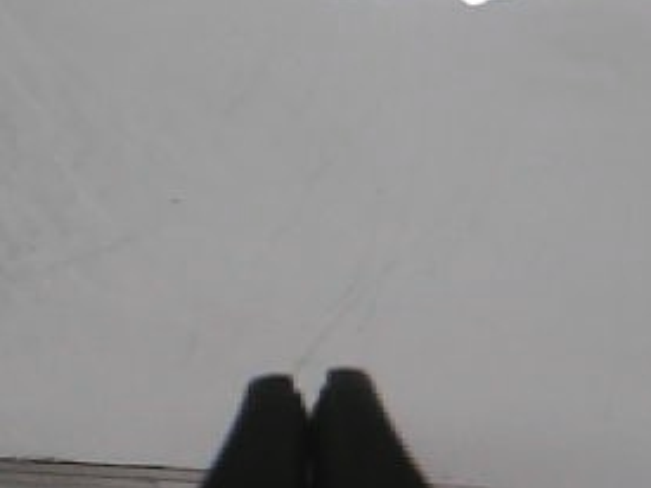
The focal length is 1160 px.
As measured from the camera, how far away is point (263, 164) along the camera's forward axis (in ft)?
1.001

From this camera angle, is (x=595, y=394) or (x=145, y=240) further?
(x=145, y=240)

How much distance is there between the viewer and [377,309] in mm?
291

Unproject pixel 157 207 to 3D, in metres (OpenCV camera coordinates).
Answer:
(-0.045, -0.010, 0.309)

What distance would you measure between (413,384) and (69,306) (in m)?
0.093

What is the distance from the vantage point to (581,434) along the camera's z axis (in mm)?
276

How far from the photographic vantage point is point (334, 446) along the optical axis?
98 millimetres

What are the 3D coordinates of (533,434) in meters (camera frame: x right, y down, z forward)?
(0.049, 0.044, 0.278)

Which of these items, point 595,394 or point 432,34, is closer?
point 595,394

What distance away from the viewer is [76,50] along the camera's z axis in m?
0.323

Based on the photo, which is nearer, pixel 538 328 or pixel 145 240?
pixel 538 328

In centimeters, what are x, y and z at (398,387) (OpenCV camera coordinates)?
(1.8, 3.5, 28.6)

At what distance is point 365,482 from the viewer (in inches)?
3.64

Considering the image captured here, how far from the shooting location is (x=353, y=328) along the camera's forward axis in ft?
0.956

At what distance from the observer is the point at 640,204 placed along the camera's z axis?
28.3cm

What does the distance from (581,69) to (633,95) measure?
1.4 centimetres

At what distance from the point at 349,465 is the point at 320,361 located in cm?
19.6

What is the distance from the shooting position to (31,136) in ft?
1.051

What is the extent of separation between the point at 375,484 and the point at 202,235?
0.217m

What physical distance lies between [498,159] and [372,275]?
0.043 meters

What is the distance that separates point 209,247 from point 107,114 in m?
0.049
